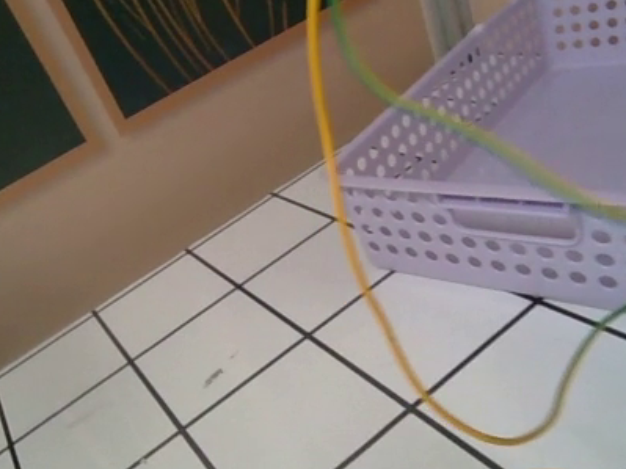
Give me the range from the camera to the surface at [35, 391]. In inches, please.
18.0 inches
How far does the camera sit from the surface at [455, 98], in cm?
50.6 centimeters
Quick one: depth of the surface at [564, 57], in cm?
59.3 centimeters
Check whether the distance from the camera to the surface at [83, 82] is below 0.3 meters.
no
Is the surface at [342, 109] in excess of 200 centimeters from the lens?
no
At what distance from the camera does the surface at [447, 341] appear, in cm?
35.7 centimeters
